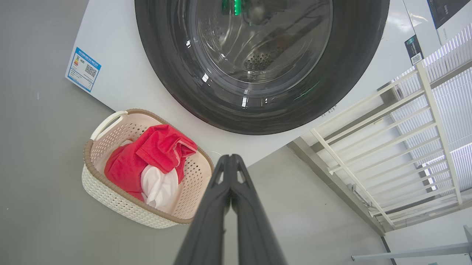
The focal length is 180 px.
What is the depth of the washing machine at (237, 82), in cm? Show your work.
True span ≈ 81.4 cm
Edge pixels: (73, 82), (386, 82)
Span in pixels = 386 - 73 = 313 px
Distance from the camera = focal length × true span / span in pixels = 180 × 81.4 / 313 = 46.8 cm
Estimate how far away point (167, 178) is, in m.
0.47
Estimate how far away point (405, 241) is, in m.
2.03
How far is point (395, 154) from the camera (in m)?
1.63
